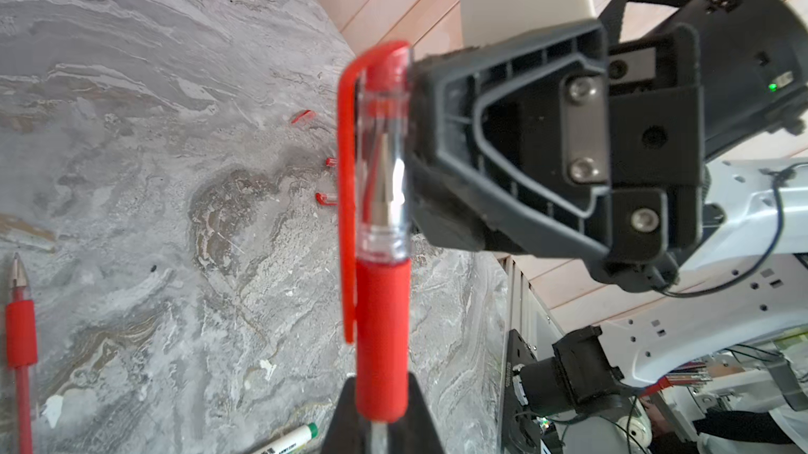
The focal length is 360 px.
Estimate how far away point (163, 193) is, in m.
0.261
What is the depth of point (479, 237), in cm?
11.4
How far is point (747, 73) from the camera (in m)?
0.144
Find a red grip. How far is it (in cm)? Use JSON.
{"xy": [19, 315], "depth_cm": 17.0}
